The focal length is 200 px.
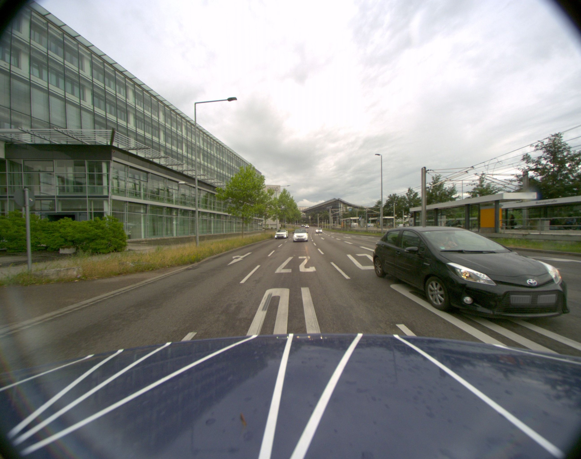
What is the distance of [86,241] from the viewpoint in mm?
13859

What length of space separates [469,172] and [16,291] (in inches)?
1219

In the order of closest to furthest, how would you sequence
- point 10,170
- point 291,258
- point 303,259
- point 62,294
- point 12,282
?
point 62,294 < point 12,282 < point 303,259 < point 291,258 < point 10,170

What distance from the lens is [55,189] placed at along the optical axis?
59.7ft

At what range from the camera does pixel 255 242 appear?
937 inches

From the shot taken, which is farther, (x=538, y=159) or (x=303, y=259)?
(x=538, y=159)

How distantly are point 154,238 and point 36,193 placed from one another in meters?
11.5

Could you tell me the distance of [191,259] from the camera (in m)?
10.2

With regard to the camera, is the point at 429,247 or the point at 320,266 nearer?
the point at 429,247

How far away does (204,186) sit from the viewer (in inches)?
1333

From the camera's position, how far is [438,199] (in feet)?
164

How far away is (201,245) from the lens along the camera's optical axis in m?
15.0

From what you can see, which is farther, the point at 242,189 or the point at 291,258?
the point at 242,189

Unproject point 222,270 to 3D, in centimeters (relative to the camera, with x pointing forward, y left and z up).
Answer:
(877, 296, -166)

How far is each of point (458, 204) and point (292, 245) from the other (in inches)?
573

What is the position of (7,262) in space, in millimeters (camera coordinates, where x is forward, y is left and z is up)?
(10076, 14053, -1521)

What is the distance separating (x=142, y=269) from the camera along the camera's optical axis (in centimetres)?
821

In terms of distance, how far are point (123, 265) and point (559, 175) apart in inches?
1928

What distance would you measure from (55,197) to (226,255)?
58.4ft

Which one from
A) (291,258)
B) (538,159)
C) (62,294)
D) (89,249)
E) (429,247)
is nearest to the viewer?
(429,247)

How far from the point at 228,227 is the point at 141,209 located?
2127 centimetres

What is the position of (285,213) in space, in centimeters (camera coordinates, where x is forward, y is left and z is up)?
(5381, 161, 485)

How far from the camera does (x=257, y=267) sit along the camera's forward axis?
9190 mm
